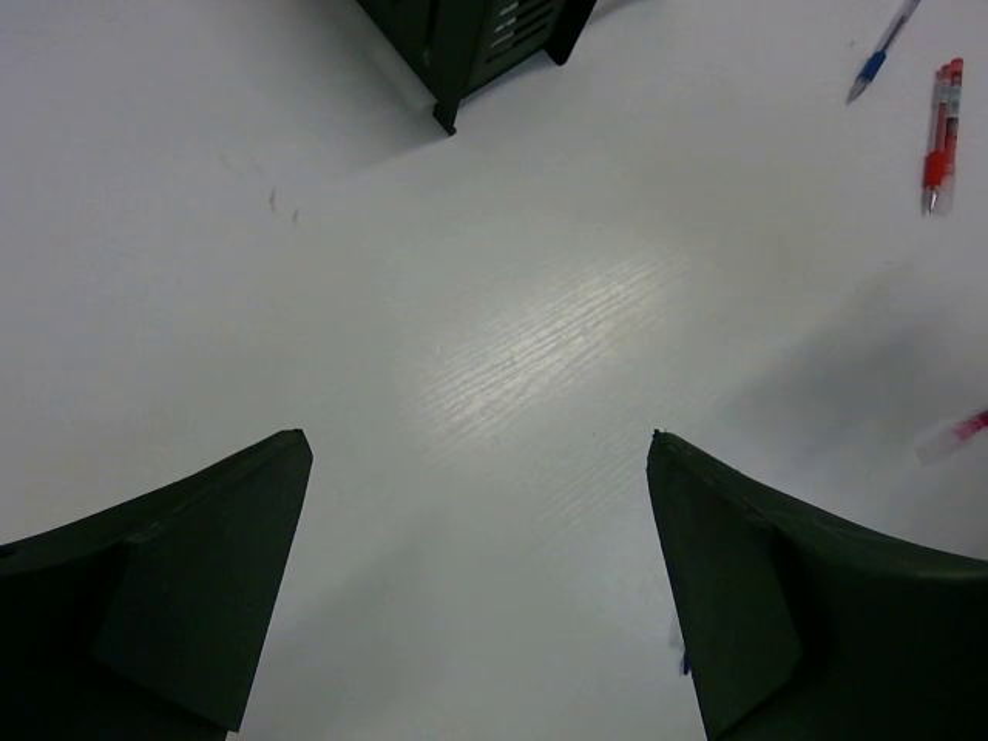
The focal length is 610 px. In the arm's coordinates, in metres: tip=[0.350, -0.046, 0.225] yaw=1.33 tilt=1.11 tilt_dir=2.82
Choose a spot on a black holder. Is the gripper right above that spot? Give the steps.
Black holder: pixel (457, 45)
Where the gripper would land: (429, 486)
Offset right in the image ~ 0.008 m
Offset up in the image ~ 0.234 m
Image right, in the arm's axes = (cos(yaw), sin(yaw)) = (cos(1.33), sin(1.33)) = (0.238, 0.971)
Image up, in the arm's axes = (-sin(yaw), cos(yaw)) = (-0.971, 0.238)
Move = offset right * image right + offset up * image up = 0.008 * (0.238, 0.971) + 0.234 * (-0.971, 0.238) = (-0.225, 0.063) m
New position = tip + move = (0.350, -0.046) + (-0.225, 0.063) = (0.125, 0.017) m
Distance to move = sqrt((-0.225)**2 + 0.063**2) = 0.234 m
Lined up (within 0.02 m)? 0.234 >= 0.02, so no
